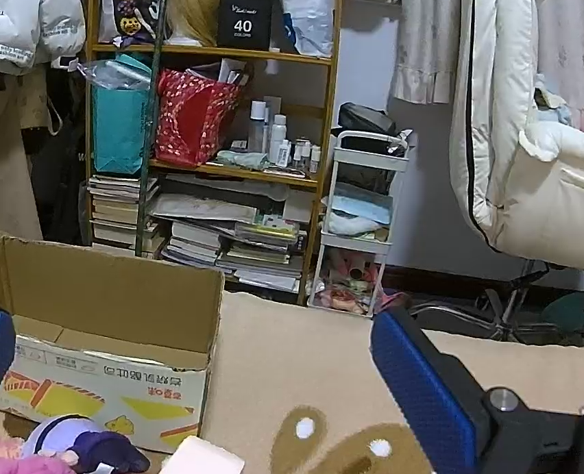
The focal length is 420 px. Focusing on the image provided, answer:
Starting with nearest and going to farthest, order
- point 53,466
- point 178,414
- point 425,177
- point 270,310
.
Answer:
1. point 53,466
2. point 178,414
3. point 270,310
4. point 425,177

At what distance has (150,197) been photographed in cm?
114.8

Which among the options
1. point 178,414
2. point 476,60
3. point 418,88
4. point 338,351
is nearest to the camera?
point 178,414

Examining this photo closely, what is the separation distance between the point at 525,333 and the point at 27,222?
1.527 m

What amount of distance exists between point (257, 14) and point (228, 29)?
3.39 inches

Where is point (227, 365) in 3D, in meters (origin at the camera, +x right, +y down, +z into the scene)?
(-0.066, 0.143, 0.452)

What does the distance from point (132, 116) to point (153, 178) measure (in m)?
0.201

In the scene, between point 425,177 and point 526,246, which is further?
point 425,177

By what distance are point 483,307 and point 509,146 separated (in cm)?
87.8

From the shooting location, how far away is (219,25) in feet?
3.302

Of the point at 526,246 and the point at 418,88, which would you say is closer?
the point at 526,246

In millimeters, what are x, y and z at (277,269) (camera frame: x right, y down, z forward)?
(-42, 96, 1258)

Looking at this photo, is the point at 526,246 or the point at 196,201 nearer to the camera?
the point at 526,246

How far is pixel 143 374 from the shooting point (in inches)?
10.86

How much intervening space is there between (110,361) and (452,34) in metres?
1.160

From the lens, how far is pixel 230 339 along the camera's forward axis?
498 millimetres

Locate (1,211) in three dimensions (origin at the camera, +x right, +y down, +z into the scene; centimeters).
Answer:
(-86.7, -5.9, 105.7)

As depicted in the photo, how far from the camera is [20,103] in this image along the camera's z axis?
3.229 ft

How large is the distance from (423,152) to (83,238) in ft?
3.725

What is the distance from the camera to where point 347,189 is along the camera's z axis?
1235mm

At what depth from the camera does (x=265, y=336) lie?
1.690ft

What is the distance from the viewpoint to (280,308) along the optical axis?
579 millimetres

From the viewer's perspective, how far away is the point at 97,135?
1.054 m
